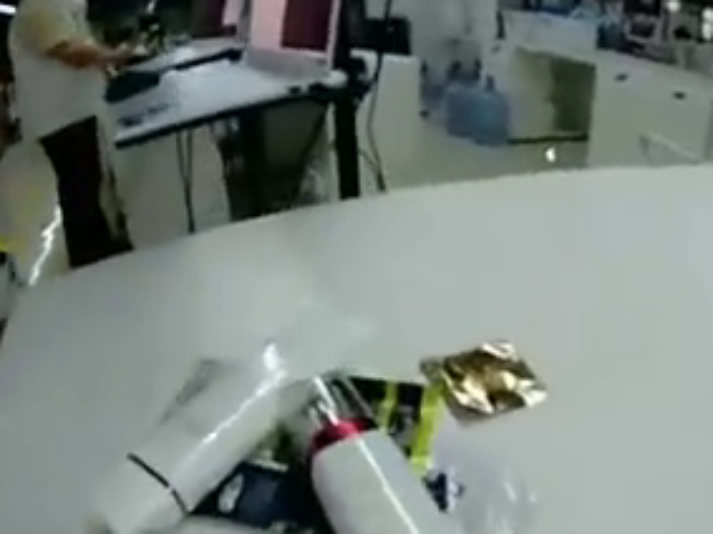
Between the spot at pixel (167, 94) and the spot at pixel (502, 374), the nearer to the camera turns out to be the spot at pixel (502, 374).
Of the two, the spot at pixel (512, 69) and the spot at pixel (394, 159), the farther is the spot at pixel (512, 69).
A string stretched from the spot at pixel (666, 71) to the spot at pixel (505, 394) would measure 311.3 cm.
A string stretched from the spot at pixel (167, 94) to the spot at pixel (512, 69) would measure 311.9 cm.
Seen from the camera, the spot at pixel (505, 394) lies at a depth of 30.2 cm.
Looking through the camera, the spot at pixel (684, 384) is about 30.0 cm away.
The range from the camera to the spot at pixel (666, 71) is 257.7 cm.
